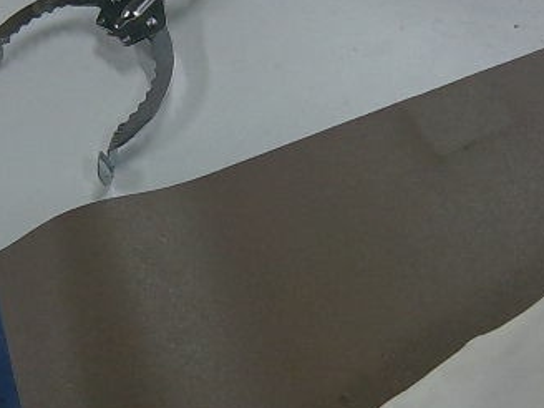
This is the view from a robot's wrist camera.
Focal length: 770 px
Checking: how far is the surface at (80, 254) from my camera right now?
The estimated depth of the surface at (80, 254) from the camera is 0.325 m.
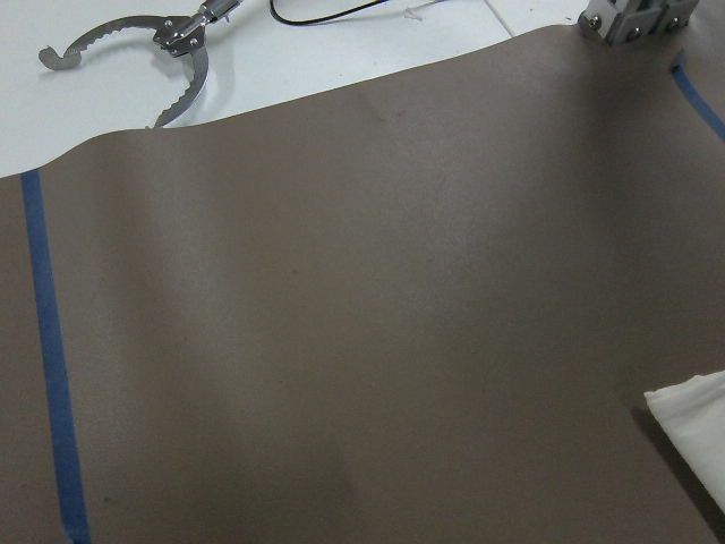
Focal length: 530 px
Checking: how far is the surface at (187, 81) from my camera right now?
The estimated depth of the surface at (187, 81) from the camera is 0.477 m.
